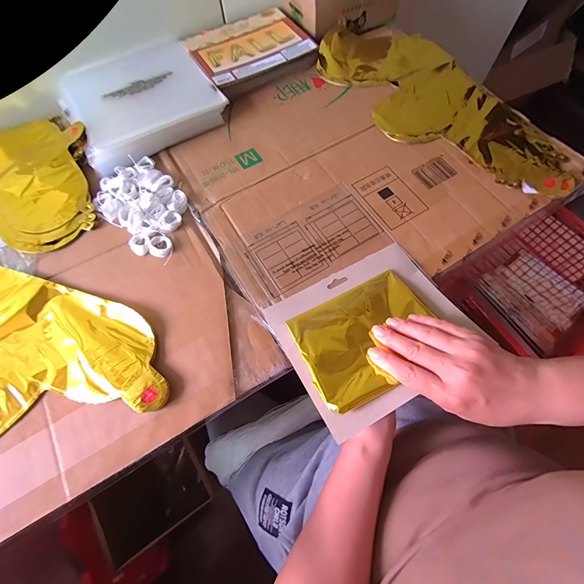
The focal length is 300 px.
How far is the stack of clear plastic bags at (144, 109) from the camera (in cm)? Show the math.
Endpoints: (87, 160), (227, 98)
Physical size ~ 25.0 cm
Size in the image = sqrt((227 - 87)**2 + (160 - 98)**2) = 153 px
Depth = focal length * physical size / size in the image = 300 * 25.0 / 153 = 49.0 cm
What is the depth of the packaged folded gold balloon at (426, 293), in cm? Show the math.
Endpoints: (328, 429), (486, 333)
Physical size ~ 20.4 cm
Size in the image = sqrt((486 - 328)**2 + (429 - 333)**2) = 185 px
Depth = focal length * physical size / size in the image = 300 * 20.4 / 185 = 33.1 cm
